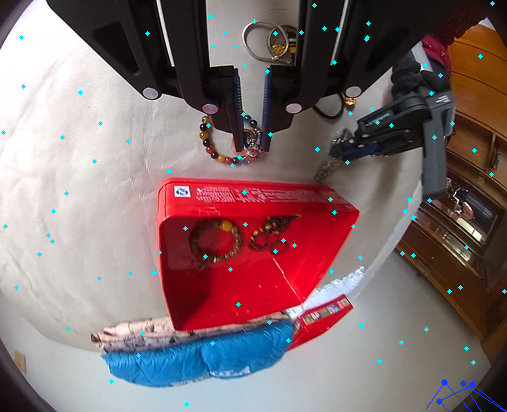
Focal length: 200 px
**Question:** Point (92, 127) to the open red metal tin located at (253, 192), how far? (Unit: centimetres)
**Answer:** 18.0

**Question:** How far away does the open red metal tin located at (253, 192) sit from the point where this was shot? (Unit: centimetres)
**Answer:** 20.3

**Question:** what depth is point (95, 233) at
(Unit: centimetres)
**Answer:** 17.9

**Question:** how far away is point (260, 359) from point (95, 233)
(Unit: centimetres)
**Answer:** 46.6

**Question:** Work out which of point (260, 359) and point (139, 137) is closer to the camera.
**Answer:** point (139, 137)

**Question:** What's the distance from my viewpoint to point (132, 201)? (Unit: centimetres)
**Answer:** 18.3

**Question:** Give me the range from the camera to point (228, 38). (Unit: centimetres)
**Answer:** 13.9

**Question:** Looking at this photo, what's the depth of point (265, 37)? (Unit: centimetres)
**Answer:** 14.9

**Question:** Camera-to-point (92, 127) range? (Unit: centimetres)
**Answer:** 13.0

